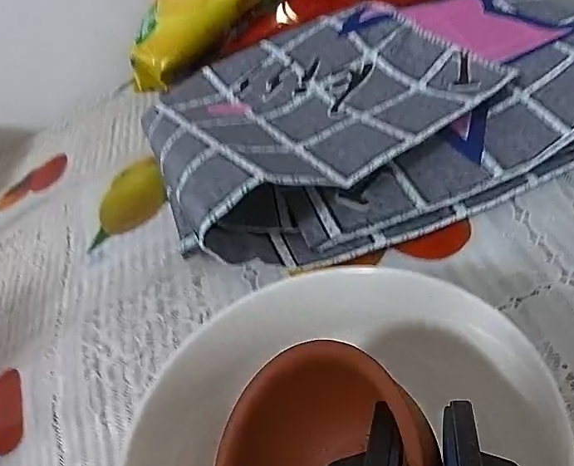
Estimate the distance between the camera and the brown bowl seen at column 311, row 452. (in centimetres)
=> roughly 12.3 centimetres
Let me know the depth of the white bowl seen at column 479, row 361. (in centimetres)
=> roughly 12.7 centimetres
